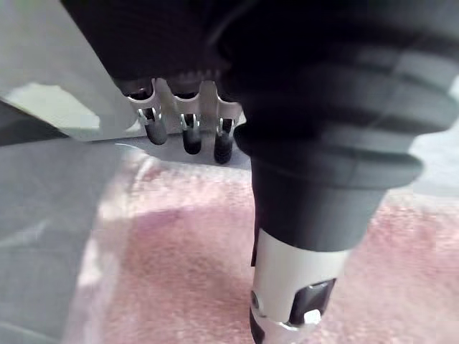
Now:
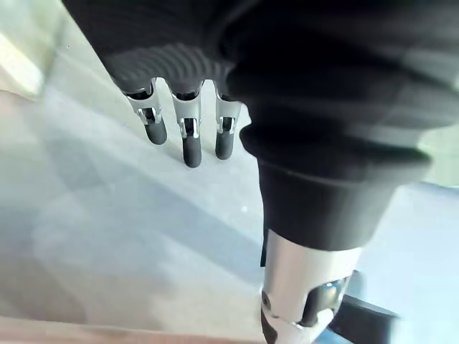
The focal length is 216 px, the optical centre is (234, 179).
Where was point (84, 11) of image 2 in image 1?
on the gripper
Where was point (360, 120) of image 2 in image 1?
on the gripper
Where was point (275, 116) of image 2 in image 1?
on the gripper
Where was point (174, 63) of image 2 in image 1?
on the gripper
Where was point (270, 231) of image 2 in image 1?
on the gripper
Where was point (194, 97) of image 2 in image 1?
on the gripper
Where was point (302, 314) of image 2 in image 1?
on the gripper
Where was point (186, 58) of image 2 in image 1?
on the gripper
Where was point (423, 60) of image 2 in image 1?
on the gripper
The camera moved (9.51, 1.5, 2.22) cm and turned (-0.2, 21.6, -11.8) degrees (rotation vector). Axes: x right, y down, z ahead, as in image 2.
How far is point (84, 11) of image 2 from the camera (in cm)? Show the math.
Same point in image 1: it moves with the camera, so can't triangulate
Estimated depth ≈ 5.1 cm
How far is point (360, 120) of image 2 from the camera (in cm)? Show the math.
Same point in image 1: it moves with the camera, so can't triangulate
Estimated depth ≈ 4.7 cm
